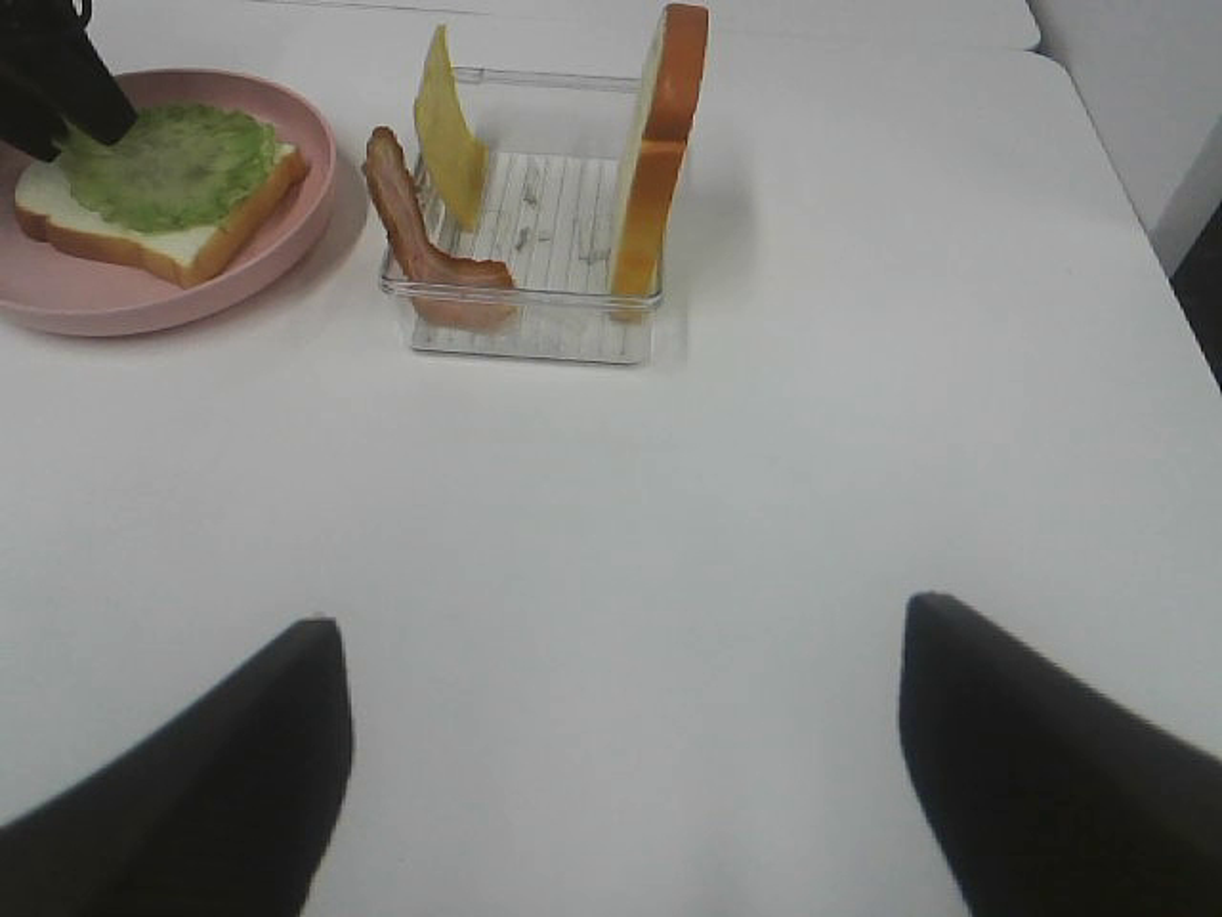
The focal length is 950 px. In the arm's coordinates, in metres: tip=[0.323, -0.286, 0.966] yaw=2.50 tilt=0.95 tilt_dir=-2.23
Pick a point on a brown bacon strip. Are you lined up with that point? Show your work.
Brown bacon strip: at (392, 190)
Going straight down, the gripper lands at: (572, 915)
Error right in the image ≈ -0.087 m
Error up in the image ≈ 0.294 m
Image right, in the arm's axes = (cos(yaw), sin(yaw)) = (cos(2.50), sin(2.50)) = (-0.801, 0.598)
Image up, in the arm's axes = (-sin(yaw), cos(yaw)) = (-0.598, -0.801)
Move = error right × image right + error up × image up = -0.087 × (-0.801, 0.598) + 0.294 × (-0.598, -0.801) = (-0.106, -0.288) m
Goal = tip + move = (0.323, -0.286) + (-0.106, -0.288) = (0.217, -0.574) m
Length of the move = √((-0.106)² + (-0.288)²) = 0.307 m
Lined up (within 0.02 m)? 0.307 ≥ 0.02, so no
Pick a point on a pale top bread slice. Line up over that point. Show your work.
Pale top bread slice: at (184, 256)
Going straight down, the gripper lands at: (572, 915)
Error right in the image ≈ -0.196 m
Error up in the image ≈ 0.296 m
Image right, in the arm's axes = (cos(yaw), sin(yaw)) = (cos(2.50), sin(2.50)) = (-0.801, 0.598)
Image up, in the arm's axes = (-sin(yaw), cos(yaw)) = (-0.598, -0.801)
Move = error right × image right + error up × image up = -0.196 × (-0.801, 0.598) + 0.296 × (-0.598, -0.801) = (-0.020, -0.354) m
Goal = tip + move = (0.323, -0.286) + (-0.020, -0.354) = (0.303, -0.640) m
Length of the move = √((-0.020)² + (-0.354)²) = 0.355 m
Lined up before the move (within 0.02 m)? 0.355 ≥ 0.02, so no
